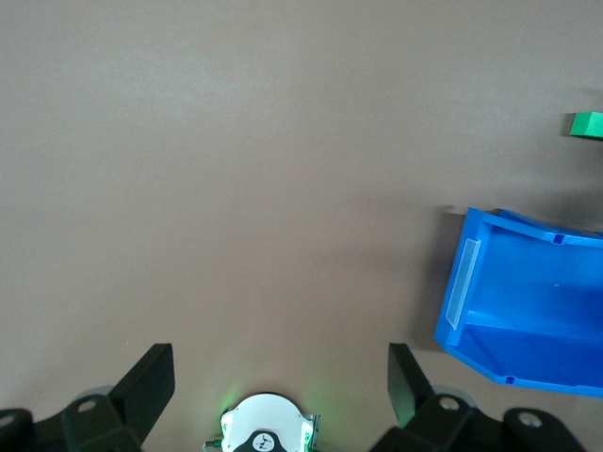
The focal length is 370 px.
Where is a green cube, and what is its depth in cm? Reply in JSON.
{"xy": [586, 125], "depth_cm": 56.6}
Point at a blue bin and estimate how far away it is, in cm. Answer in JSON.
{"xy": [461, 282], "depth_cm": 61.3}
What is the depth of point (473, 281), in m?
0.589
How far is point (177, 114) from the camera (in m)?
0.606
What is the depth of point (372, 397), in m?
0.737
